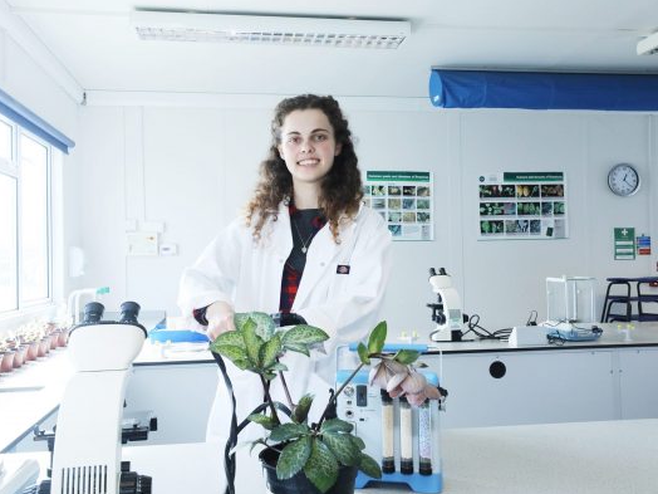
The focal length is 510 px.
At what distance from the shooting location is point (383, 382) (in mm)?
792

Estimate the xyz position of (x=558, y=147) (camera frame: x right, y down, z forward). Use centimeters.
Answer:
(229, -99, 521)

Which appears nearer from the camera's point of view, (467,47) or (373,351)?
(373,351)

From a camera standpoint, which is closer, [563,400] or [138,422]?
[138,422]

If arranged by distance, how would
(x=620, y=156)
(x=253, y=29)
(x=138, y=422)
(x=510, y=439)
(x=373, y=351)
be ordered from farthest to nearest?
1. (x=620, y=156)
2. (x=253, y=29)
3. (x=510, y=439)
4. (x=138, y=422)
5. (x=373, y=351)

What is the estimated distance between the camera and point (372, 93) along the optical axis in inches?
190

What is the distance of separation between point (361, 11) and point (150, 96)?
2250 millimetres

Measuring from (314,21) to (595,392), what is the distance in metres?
2.70

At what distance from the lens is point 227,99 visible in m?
4.68

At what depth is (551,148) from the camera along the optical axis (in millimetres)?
5196

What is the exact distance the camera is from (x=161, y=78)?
4.25 m

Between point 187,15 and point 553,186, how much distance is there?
12.5 ft

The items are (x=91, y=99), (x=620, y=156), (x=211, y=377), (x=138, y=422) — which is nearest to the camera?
(x=138, y=422)

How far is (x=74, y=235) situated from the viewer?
4391 millimetres

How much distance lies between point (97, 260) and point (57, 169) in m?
0.89

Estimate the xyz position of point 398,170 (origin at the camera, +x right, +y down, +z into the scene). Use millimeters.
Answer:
(674, -743, 5006)

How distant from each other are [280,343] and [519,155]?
4.96m

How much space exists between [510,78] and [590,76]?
727 mm

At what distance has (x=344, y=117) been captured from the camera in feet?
5.52

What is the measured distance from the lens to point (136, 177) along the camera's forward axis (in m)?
4.60

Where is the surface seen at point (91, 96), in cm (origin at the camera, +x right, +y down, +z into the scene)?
(-211, -134, 448)

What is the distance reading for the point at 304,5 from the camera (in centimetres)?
312
